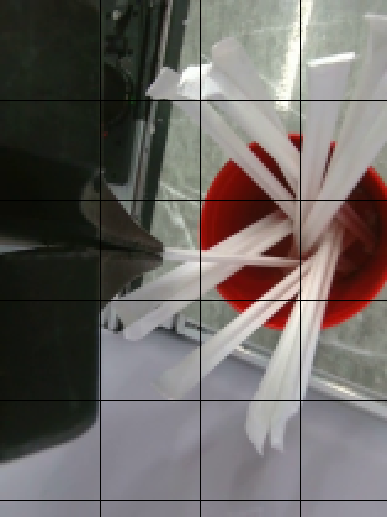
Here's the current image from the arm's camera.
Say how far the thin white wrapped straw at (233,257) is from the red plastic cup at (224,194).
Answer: Approx. 4.3 centimeters
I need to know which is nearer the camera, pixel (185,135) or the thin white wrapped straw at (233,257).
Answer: The thin white wrapped straw at (233,257)
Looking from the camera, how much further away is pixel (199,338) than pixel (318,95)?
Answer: Approx. 28.7 centimeters
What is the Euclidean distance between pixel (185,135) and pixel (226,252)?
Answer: Approx. 22.4 centimeters
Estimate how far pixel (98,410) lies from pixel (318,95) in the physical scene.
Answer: Approx. 28.4 centimeters
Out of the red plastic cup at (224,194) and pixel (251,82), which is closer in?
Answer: Pixel (251,82)
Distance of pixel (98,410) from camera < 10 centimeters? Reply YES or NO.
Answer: NO
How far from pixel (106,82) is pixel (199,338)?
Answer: Approx. 31.1 centimeters
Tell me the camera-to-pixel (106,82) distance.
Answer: Approx. 33.3 centimeters
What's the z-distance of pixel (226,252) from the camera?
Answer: Approx. 18.1 centimeters
